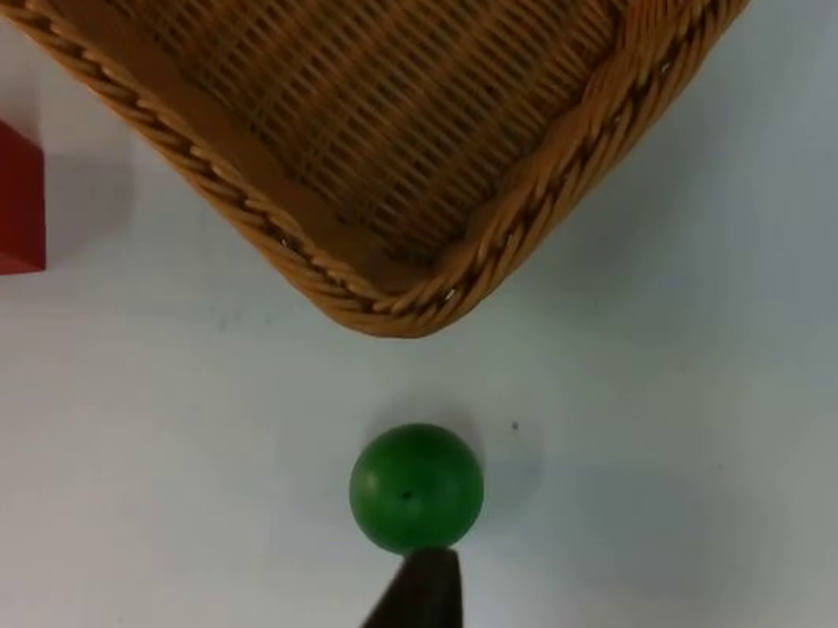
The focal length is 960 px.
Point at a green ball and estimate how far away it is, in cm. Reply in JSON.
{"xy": [416, 480], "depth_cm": 29.9}
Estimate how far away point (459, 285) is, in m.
0.279
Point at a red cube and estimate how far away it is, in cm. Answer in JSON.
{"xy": [26, 163], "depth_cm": 34.4}
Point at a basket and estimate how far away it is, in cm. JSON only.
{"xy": [396, 113], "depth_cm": 34.4}
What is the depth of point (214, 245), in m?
0.352
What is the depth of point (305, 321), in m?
0.348
